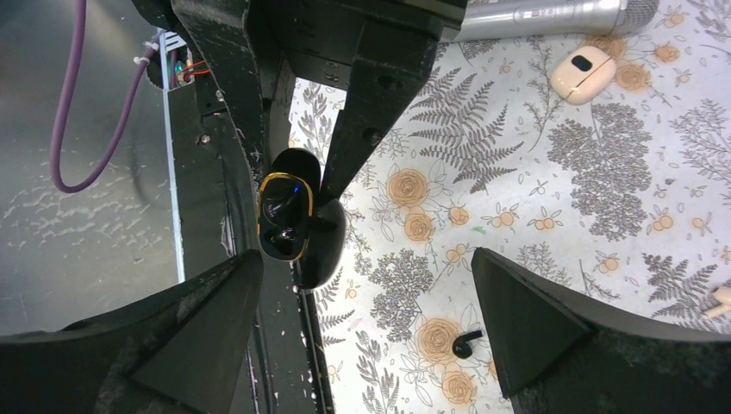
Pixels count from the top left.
Prompt: What's the distance from the claw tips to the beige case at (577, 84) in centimetres? Answer in JSON.
Response: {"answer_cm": 30.6}

